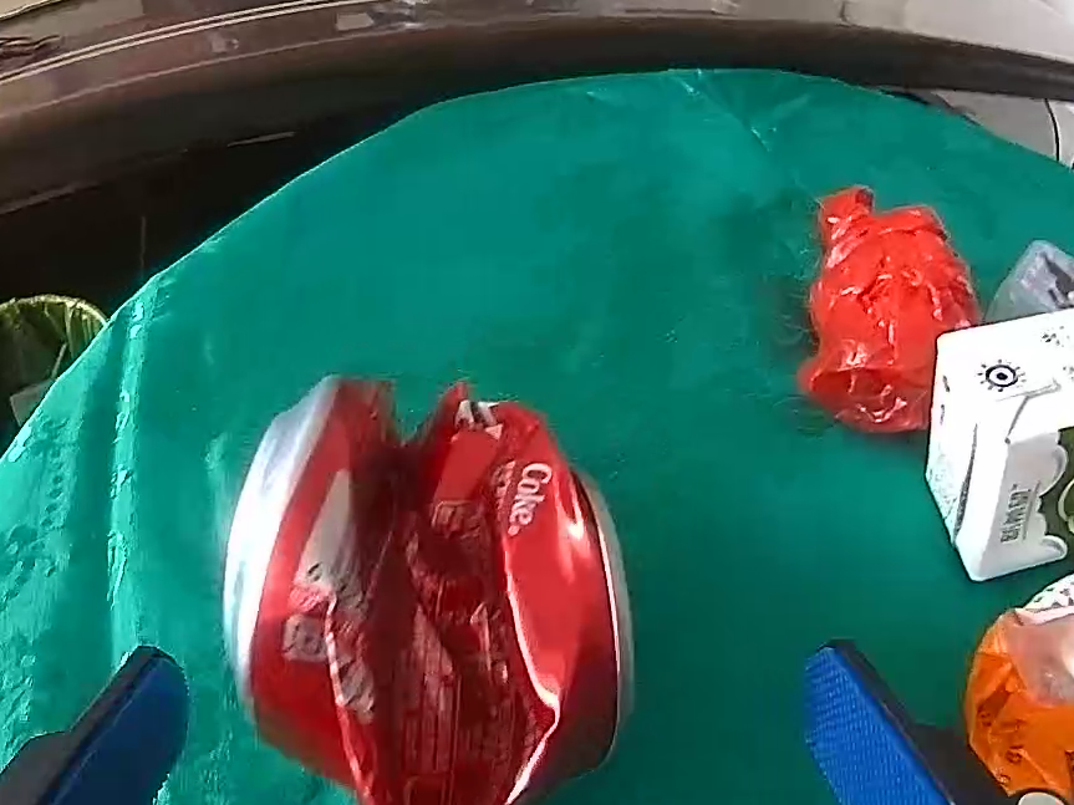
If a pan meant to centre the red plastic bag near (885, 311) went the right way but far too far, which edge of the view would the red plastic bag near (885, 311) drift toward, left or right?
Left
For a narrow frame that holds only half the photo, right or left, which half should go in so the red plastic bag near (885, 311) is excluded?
Left
